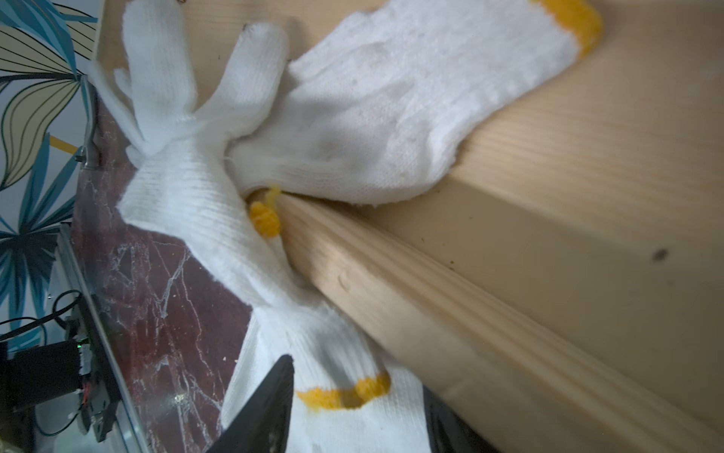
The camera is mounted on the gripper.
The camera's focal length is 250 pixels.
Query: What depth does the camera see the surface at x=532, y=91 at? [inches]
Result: 3.4 inches
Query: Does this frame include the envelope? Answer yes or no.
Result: no
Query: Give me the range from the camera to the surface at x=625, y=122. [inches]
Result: 2.9 inches
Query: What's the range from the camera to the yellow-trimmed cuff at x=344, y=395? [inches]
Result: 3.7 inches
